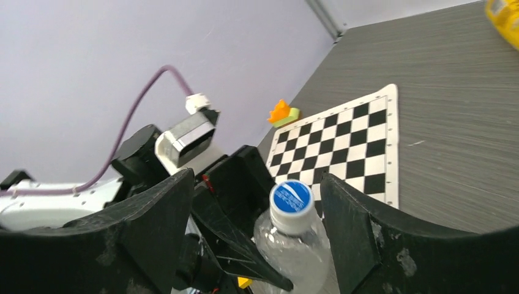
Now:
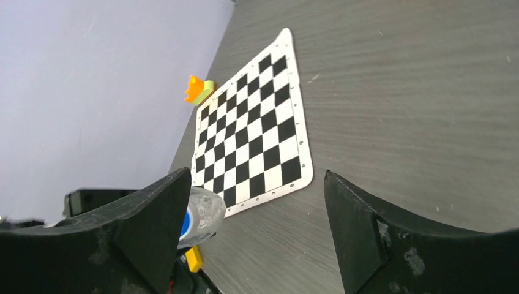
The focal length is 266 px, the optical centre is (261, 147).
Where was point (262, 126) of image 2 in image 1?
[346, 171]
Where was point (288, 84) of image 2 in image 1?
[385, 140]
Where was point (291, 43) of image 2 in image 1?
[395, 100]
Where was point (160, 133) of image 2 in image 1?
[233, 142]
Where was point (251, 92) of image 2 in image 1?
[339, 133]
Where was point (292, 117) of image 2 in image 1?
[383, 174]
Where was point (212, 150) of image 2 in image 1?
[284, 176]
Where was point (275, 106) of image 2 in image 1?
[365, 157]
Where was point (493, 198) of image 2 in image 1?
out of view
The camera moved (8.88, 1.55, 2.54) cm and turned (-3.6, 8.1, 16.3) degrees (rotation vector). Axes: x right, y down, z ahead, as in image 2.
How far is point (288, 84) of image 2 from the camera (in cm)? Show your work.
In image 1: (385, 140)
Lens distortion: small
With the camera's turn undone = (385, 140) rotated by (3.6, -8.1, -16.3) degrees = (334, 96)
Shift in x = 334 − 288 = 46 px
Pixels from centre = 334 − 261 = 73 px
Depth = (focal length × move right − pixels from centre × move ahead) ÷ shift = (266 × 8.88 − 73 × 2.54) ÷ 46 = (2362.08 − 185.42) ÷ 46 = 2176.66 ÷ 46 = 47.3 cm
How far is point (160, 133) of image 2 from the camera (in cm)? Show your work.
In image 1: (233, 142)
Lens distortion: small
With the camera's turn undone = (233, 142) rotated by (3.6, -8.1, -16.3) degrees = (192, 139)
Shift in x = 192 − 160 = 32 px
Pixels from centre = 192 − 261 = -69 px
Depth = (focal length × move right − pixels from centre × move ahead) ÷ shift = (266 × 8.88 − (-69) × 2.54) ÷ 32 = (2362.08 − (-175.26)) ÷ 32 = 2537.34 ÷ 32 = 79.3 cm
